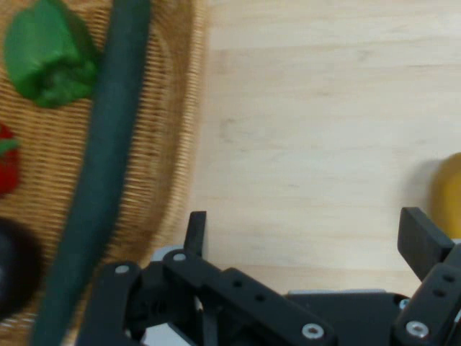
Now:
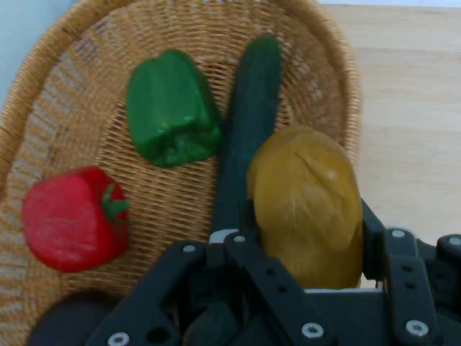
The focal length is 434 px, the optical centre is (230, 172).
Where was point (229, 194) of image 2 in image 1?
[101, 117]
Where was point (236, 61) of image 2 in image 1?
[112, 5]
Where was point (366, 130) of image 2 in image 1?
[231, 54]
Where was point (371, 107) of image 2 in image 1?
[234, 34]
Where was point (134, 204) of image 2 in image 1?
[27, 145]
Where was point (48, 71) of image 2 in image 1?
out of view
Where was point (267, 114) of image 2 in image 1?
[135, 45]
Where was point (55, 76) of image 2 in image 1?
out of view
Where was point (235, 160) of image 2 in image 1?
[106, 88]
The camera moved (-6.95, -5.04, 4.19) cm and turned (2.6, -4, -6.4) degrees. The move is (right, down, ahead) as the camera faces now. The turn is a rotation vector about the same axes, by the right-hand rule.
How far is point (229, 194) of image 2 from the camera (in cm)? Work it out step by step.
In image 1: (101, 117)
Lens distortion: small
Without the rotation = (101, 117) rotated by (-2.6, 4, 6.4) degrees = (140, 126)
Parallax in x = 140 - 229 = -89 px
Pixels from centre = 140 - 230 = -90 px
Depth = (focal length * move right - pixels from centre * move ahead) / parallax = (434 * (-6.95) - (-90) * 4.19) / (-89) = (-3016.3 - (-377.1)) / (-89) = -2639.2 / (-89) = 29.7 cm
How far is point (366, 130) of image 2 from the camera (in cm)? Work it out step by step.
In image 1: (231, 54)
Lens distortion: small
Without the rotation = (231, 54) rotated by (-2.6, 4, 6.4) degrees = (273, 77)
Parallax in x = 273 - 366 = -93 px
Pixels from centre = 273 - 230 = 43 px
Depth = (focal length * move right - pixels from centre * move ahead) / parallax = (434 * (-6.95) - 43 * 4.19) / (-93) = (-3016.3 - 180.17) / (-93) = -3196.47 / (-93) = 34.4 cm
